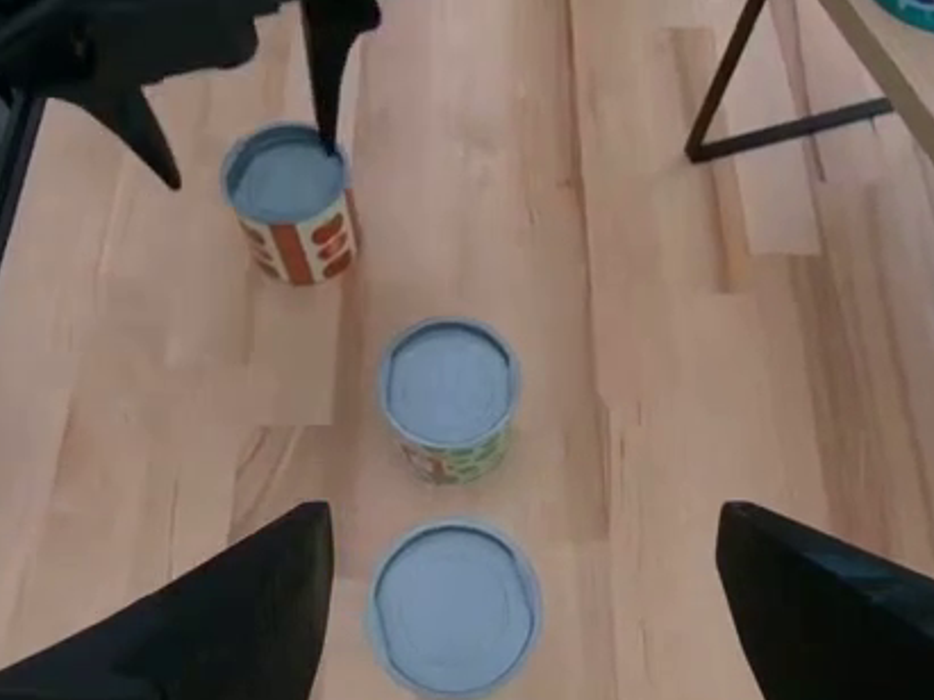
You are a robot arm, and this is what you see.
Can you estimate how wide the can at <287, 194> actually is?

about 5.7 centimetres

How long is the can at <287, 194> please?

about 8.4 centimetres

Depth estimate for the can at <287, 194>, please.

about 37.4 centimetres

